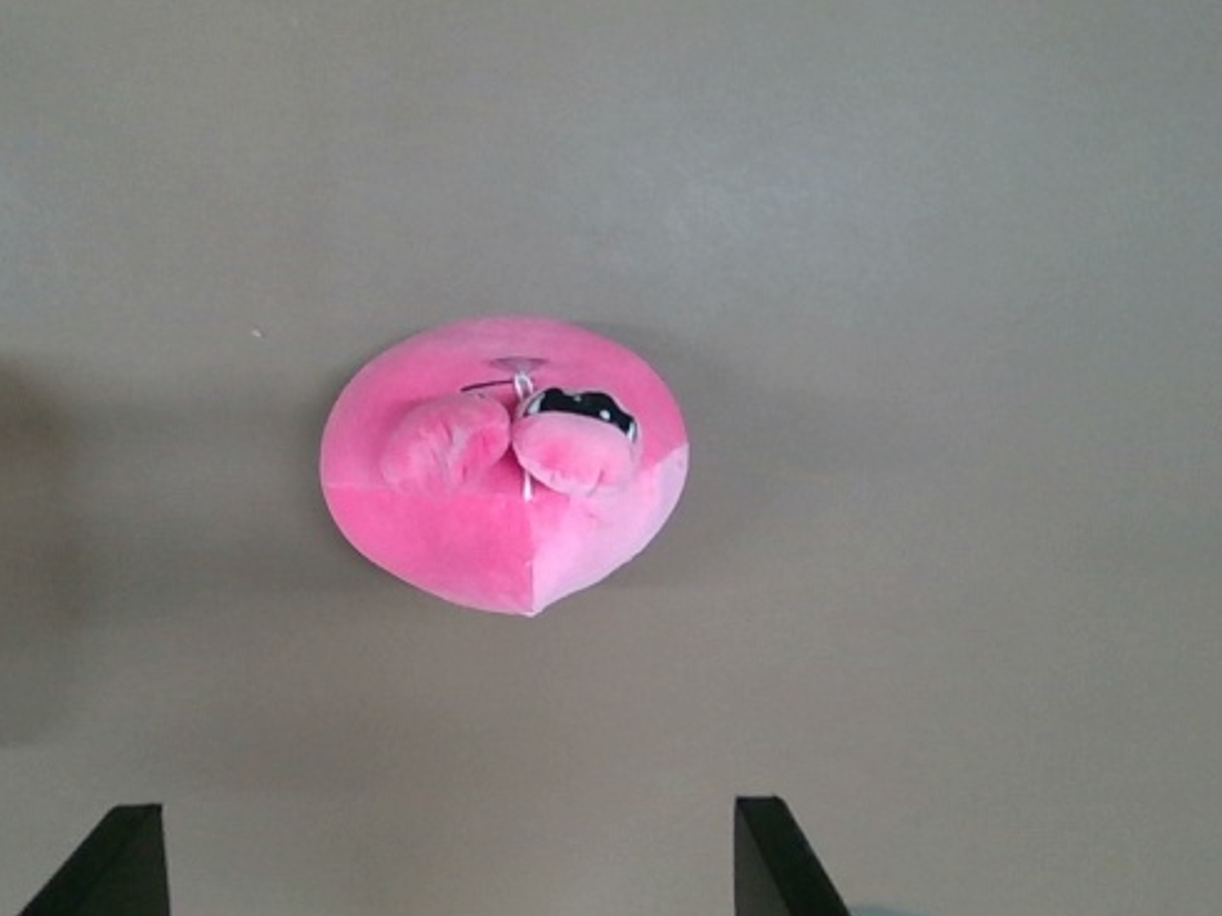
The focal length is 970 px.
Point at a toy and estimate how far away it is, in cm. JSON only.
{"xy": [506, 451], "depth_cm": 41.4}
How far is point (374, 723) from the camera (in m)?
0.608
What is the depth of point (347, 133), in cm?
54.1
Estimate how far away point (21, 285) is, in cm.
56.3
